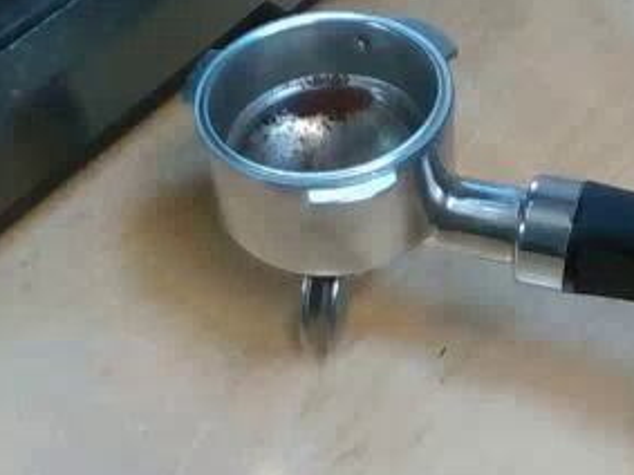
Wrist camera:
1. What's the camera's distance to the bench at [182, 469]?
Approx. 323 millimetres.
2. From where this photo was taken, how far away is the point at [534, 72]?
Approx. 436 millimetres.
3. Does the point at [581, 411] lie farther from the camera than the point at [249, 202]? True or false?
True.
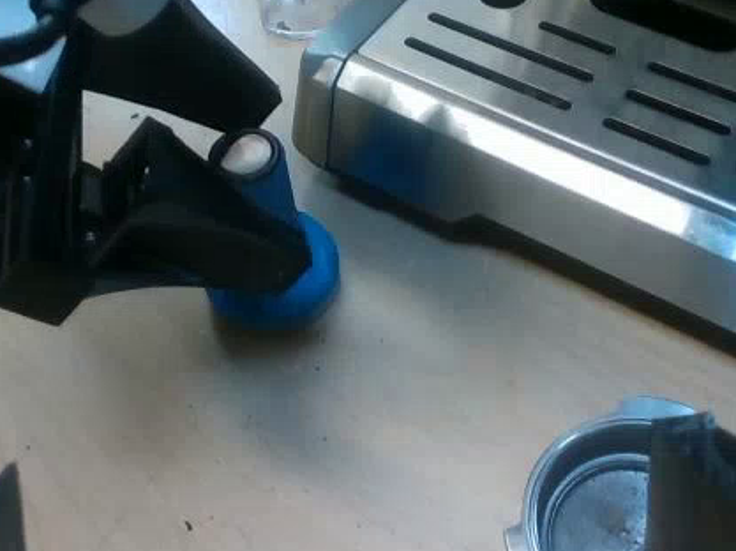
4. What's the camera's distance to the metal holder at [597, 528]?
Approx. 294 millimetres.
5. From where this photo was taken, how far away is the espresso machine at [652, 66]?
Approx. 383 millimetres.
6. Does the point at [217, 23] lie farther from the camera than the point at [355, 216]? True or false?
True.
